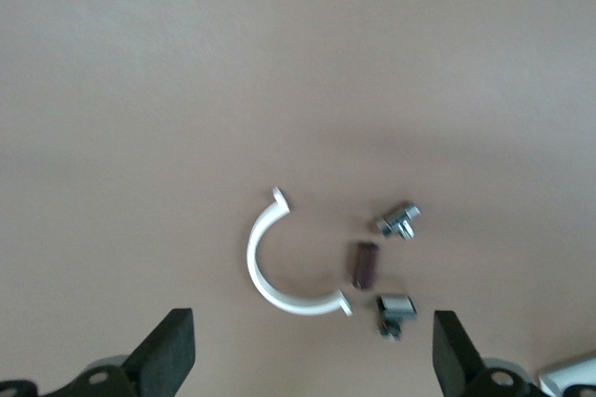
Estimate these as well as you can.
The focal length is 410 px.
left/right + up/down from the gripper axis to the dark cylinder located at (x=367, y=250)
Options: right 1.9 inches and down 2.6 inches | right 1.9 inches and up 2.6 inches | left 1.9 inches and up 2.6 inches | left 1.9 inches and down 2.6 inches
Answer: right 1.9 inches and down 2.6 inches
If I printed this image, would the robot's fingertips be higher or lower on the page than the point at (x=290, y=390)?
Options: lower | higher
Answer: higher
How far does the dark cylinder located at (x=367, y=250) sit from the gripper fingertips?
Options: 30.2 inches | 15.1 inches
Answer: 15.1 inches
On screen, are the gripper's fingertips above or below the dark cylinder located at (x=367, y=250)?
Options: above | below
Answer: below
